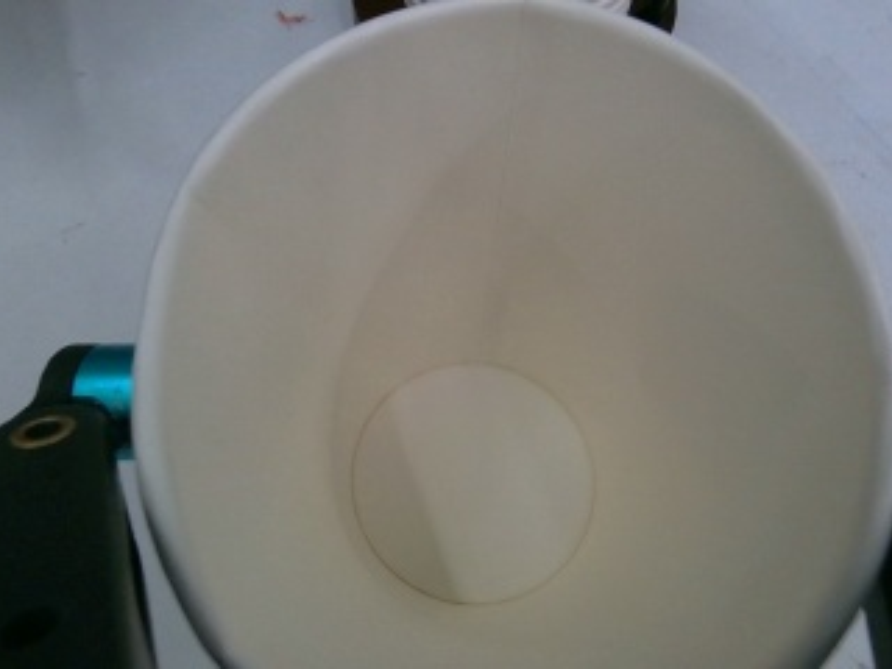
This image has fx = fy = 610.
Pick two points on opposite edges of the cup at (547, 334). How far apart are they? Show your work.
True size ~ 8.2 cm
Opposite edges: (140, 334), (890, 334)
Apparent size = 890 - 140 = 750 px
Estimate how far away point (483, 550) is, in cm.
10.9
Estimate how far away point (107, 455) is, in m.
0.065
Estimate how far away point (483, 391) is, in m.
0.121
